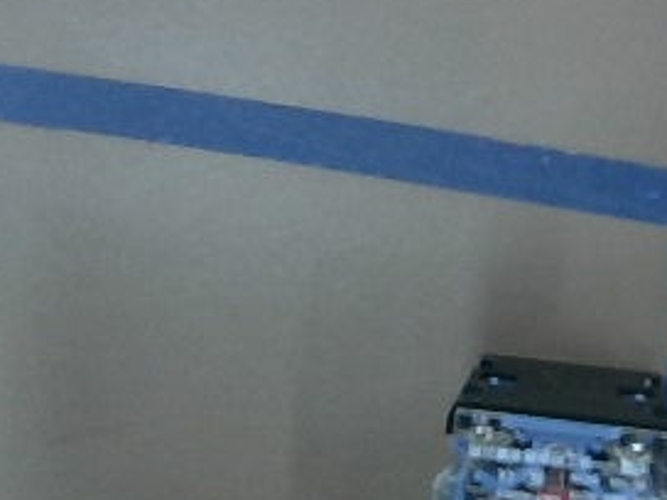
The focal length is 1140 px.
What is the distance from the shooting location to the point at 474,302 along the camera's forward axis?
0.656 ft

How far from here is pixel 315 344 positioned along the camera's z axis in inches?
8.21

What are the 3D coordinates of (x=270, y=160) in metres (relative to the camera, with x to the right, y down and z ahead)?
(-0.011, -0.016, 0.203)

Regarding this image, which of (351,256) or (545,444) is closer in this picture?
(545,444)

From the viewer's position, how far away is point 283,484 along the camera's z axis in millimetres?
216

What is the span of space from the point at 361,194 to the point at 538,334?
39 millimetres

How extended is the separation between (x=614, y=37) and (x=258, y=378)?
8.8cm

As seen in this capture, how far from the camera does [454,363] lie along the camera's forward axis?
203mm

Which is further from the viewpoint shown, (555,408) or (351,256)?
(351,256)

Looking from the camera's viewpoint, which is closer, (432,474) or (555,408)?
(555,408)

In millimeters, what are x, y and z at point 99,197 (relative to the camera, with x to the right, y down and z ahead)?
(-42, -10, 213)

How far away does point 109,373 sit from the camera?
21.9 cm

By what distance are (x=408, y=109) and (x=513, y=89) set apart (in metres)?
0.019

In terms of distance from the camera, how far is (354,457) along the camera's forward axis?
8.32 inches

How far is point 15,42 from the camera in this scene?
0.210 m

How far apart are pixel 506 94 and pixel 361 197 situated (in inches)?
1.23

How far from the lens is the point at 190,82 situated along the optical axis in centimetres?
20.4

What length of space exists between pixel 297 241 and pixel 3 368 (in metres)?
0.062

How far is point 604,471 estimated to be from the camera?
171 millimetres

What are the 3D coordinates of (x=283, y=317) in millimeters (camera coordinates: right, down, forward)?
(-9, 12, 209)
